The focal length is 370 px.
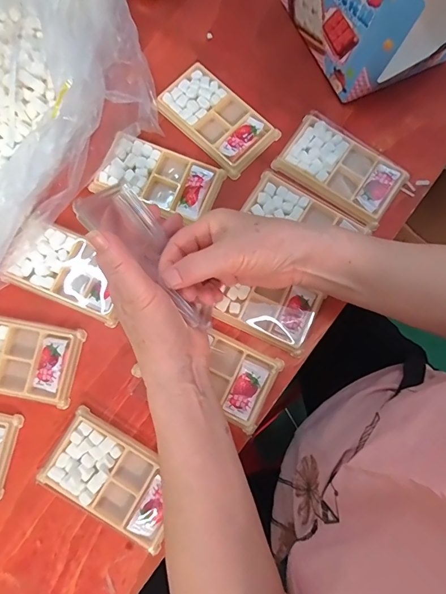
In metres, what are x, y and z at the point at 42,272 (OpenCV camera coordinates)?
(-0.193, -0.026, 0.401)

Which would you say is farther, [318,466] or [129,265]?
[318,466]

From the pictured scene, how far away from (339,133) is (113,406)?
394 mm

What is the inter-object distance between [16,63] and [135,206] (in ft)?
0.74

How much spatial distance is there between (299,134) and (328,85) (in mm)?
79

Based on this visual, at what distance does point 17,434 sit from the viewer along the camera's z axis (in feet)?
1.25

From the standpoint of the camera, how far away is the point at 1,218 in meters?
0.35

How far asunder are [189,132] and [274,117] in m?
0.10

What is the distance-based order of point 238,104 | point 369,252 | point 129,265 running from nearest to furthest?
point 129,265 → point 369,252 → point 238,104

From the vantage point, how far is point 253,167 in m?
0.44

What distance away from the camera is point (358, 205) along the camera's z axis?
16.39 inches

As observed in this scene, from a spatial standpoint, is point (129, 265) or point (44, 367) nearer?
point (129, 265)

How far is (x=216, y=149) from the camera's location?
42.8cm

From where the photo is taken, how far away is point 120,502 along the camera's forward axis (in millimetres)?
368

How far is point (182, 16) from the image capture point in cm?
47.7

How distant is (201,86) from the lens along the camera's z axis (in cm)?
44.1

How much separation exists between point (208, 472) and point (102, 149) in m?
0.36

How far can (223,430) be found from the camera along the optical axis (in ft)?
1.00

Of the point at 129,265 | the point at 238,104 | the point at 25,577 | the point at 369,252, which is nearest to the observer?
the point at 129,265

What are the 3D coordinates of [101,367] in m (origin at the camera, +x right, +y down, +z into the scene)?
(-0.131, 0.075, 0.400)

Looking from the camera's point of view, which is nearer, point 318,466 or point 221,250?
point 221,250

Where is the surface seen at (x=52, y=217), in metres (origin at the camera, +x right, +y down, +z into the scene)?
(-0.187, -0.087, 0.408)

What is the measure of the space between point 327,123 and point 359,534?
0.40 metres
